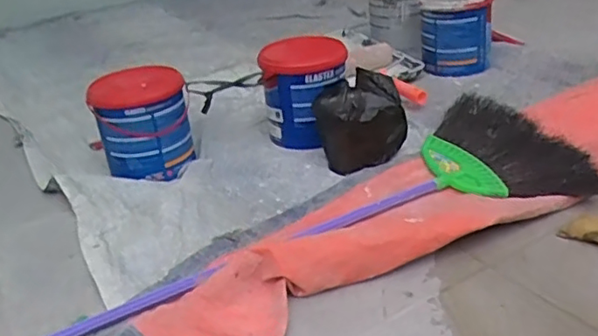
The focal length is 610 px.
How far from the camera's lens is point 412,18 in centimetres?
155.5

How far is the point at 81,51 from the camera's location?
78.98 inches

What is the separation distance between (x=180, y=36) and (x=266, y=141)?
94.6 cm

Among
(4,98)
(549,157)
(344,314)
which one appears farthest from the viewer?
(4,98)

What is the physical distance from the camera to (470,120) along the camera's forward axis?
3.766 feet

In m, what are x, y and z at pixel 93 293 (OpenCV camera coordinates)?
(-0.303, 0.185, 0.892)

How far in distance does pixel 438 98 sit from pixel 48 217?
86.3 cm

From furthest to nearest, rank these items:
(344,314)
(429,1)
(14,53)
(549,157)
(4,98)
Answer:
1. (14,53)
2. (4,98)
3. (429,1)
4. (549,157)
5. (344,314)

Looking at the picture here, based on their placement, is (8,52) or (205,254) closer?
(205,254)

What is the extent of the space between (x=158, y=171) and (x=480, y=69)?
2.747 feet

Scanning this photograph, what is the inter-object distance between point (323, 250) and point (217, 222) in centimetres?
24.6

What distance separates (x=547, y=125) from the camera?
3.634 feet

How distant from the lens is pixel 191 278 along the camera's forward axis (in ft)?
2.800

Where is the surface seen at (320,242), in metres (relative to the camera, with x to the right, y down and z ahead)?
(0.029, 0.100, 0.813)

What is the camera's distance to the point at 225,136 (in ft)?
4.256

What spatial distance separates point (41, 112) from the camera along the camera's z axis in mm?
1539

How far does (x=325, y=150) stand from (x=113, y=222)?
0.404 metres

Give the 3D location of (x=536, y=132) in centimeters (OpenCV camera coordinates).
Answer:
(43.2, -6.5, 110.5)

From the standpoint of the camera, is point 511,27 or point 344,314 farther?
point 511,27

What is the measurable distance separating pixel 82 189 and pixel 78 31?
1.256m

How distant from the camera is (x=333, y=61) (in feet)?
3.783

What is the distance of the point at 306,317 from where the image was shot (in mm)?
787

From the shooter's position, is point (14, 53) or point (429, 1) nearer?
point (429, 1)
